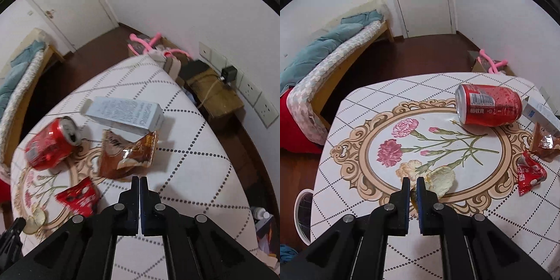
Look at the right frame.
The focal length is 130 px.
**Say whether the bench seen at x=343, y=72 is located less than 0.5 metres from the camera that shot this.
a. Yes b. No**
b

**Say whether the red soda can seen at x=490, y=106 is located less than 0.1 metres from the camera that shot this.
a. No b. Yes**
a

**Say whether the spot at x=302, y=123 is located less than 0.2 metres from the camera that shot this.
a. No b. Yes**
a

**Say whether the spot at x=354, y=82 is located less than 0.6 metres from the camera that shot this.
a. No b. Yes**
a

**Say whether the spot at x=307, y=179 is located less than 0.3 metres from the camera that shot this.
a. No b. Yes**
a

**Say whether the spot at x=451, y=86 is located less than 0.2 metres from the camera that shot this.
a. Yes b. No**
b

